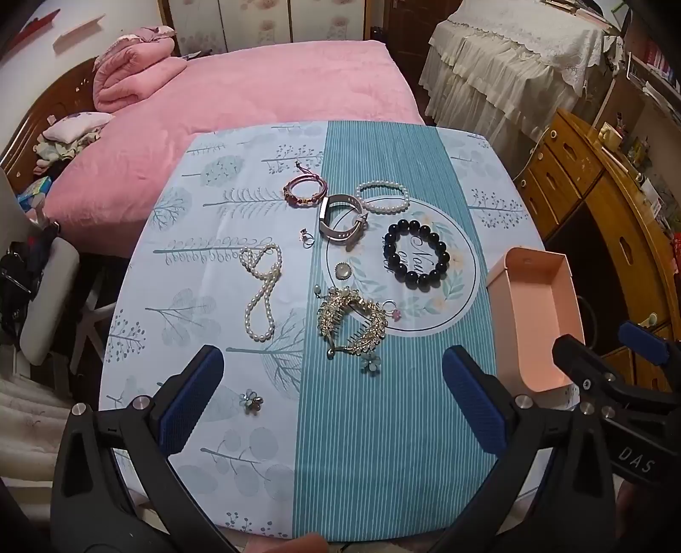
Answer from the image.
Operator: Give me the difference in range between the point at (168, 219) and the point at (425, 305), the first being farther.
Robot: 2.8in
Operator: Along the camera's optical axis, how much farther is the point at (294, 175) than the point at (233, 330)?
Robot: 4.8in
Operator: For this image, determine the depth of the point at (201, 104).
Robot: 33.4in
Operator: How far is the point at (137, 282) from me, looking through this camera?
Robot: 11.8in
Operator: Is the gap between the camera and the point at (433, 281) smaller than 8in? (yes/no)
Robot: no
